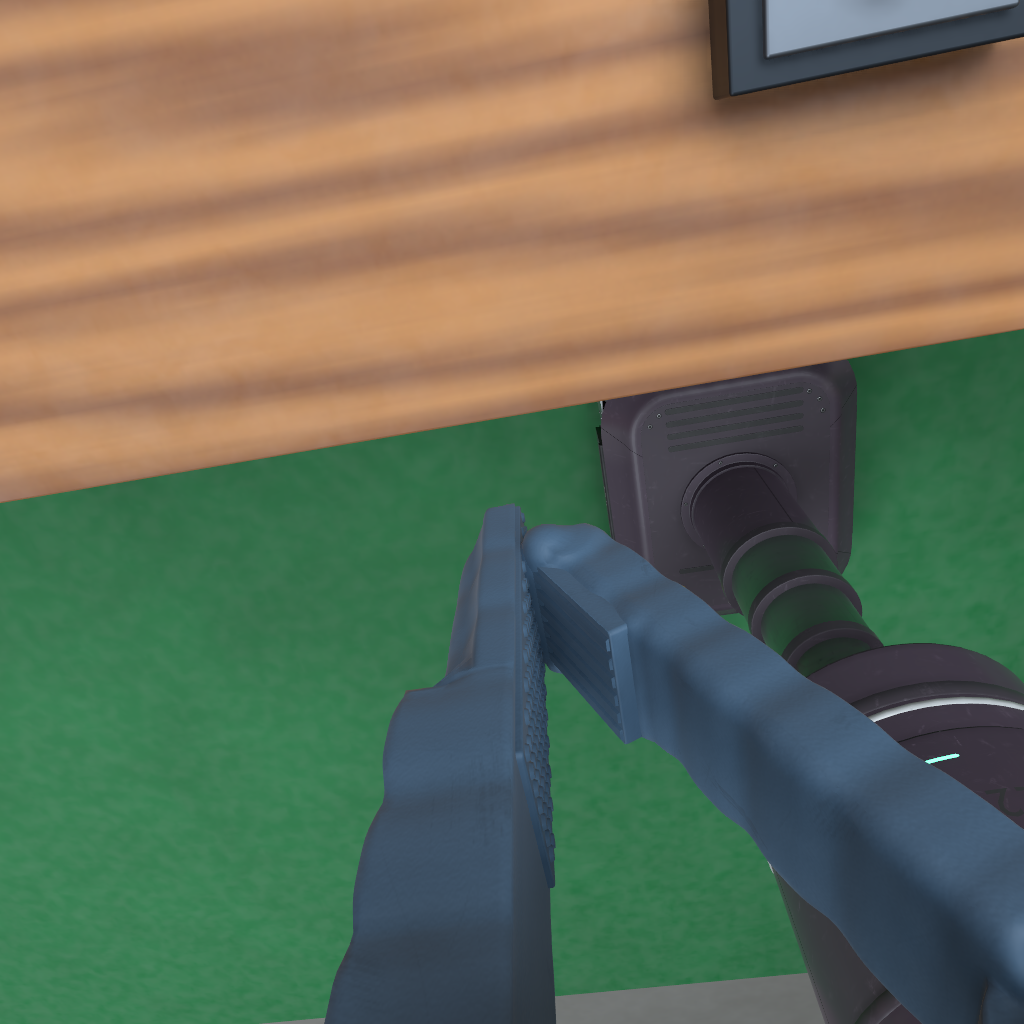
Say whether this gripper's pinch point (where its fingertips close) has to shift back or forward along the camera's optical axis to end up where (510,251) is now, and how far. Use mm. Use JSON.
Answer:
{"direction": "forward", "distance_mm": 203}

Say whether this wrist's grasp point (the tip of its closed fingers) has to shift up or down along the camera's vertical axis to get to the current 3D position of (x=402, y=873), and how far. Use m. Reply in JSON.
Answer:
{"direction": "down", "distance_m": 0.036}

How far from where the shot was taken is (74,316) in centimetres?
42.6

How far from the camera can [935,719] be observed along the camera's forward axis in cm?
58.9

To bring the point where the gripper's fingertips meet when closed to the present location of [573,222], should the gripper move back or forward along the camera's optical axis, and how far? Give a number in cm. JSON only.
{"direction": "forward", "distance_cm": 19.5}

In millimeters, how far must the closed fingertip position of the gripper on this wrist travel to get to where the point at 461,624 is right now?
44

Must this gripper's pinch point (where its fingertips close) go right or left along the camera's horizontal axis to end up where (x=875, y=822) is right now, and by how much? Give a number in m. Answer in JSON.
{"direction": "right", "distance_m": 0.042}

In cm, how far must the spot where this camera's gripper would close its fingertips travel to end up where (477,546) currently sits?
2.2

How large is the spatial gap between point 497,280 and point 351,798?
175.0 centimetres

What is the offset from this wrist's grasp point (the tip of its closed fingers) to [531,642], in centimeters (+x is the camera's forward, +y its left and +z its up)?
(-4.8, 0.2, -1.5)

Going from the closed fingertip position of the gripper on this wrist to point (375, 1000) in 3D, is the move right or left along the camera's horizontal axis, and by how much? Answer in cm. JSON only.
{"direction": "left", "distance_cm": 2.2}

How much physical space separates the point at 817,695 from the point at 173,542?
160.5 cm

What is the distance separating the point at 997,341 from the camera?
1312mm

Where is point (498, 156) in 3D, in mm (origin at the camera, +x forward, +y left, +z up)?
(384, 7, 189)

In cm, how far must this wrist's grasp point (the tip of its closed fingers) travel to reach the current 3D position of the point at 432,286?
26.0

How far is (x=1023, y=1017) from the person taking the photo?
0.260 feet

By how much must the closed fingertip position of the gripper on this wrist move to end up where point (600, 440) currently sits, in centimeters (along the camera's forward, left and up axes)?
(107.9, -15.1, 13.9)

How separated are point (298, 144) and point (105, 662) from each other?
1.631 m

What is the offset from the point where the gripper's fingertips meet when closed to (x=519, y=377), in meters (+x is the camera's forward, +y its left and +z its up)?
(0.236, 0.001, 0.094)

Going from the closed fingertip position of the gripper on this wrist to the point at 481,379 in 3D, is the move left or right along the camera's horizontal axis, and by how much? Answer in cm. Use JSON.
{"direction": "left", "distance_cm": 2.5}
